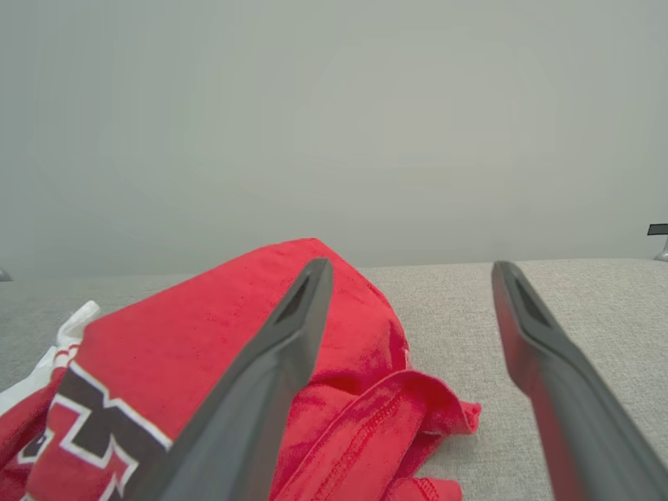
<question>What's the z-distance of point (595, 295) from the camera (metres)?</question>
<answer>Roughly 0.327 m.</answer>
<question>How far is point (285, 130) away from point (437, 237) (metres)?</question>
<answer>Roughly 0.283 m.</answer>
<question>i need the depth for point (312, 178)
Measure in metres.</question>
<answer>Roughly 0.608 m.</answer>
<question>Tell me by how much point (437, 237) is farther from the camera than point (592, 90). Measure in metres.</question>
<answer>Roughly 0.147 m.</answer>
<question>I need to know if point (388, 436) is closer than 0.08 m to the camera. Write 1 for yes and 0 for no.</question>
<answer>0</answer>
